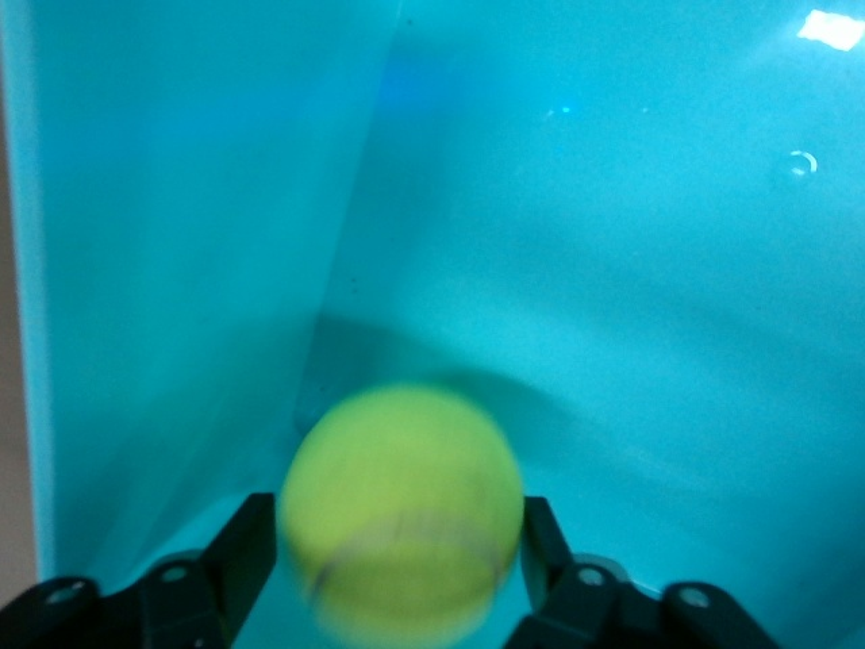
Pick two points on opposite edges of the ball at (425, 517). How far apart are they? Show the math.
Actual size ~ 6.7 cm
Edges: (280, 517), (522, 517)
Size in the image = 522 - 280 = 242 px
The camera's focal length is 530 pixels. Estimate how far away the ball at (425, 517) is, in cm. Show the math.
Distance = focal length * actual size / size in the image = 530 * 6.7 / 242 = 14.7 cm
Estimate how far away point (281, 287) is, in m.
0.14
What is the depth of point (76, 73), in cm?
6.3
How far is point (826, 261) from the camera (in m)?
0.14
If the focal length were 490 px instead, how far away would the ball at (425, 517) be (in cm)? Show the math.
Distance = focal length * actual size / size in the image = 490 * 6.7 / 242 = 13.6 cm
